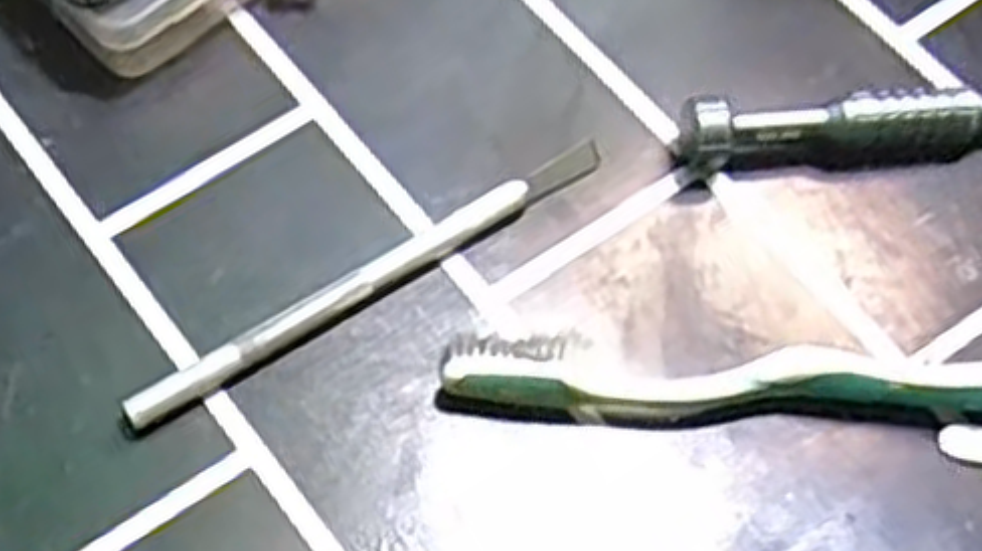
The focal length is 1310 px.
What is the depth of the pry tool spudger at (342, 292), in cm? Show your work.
Endpoints: (122, 424), (599, 151)
Actual span ≈ 13.8 cm
Span in pixels = √((599 − 122)² + (424 − 151)²) = 550 px
Distance from the camera = focal length × actual span ÷ span in pixels = 1310 × 13.8 ÷ 550 = 32.9 cm
